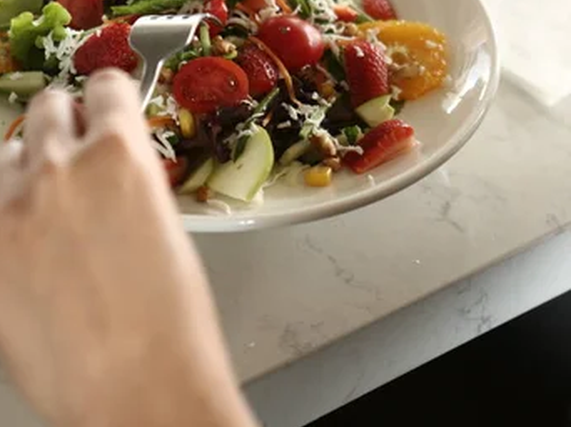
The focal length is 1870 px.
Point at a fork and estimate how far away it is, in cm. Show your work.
Pixel: (161, 44)
Endpoints: (142, 110), (177, 15)
Apparent size = sqrt((177 - 142)^2 + (110 - 15)^2) = 101 px
Actual size: about 4.4 cm
Distance = focal length * actual size / apparent size = 1870 * 4.4 / 101 = 81.5 cm
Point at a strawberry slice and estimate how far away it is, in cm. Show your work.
Pixel: (381, 145)
Endpoints: (348, 167), (411, 127)
Apparent size = sqrt((411 - 348)^2 + (167 - 127)^2) = 75 px
Actual size: about 3.2 cm
Distance = focal length * actual size / apparent size = 1870 * 3.2 / 75 = 79.8 cm
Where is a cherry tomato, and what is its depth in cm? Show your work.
Pixel: (209, 84)
Endpoints: (172, 89), (247, 80)
Apparent size = sqrt((247 - 172)^2 + (89 - 80)^2) = 76 px
Actual size: about 3.3 cm
Distance = focal length * actual size / apparent size = 1870 * 3.3 / 76 = 81.2 cm
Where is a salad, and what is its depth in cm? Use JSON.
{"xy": [234, 70], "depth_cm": 81.2}
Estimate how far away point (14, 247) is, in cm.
61.3
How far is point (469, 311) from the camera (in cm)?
81.2
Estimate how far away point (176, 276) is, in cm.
60.8
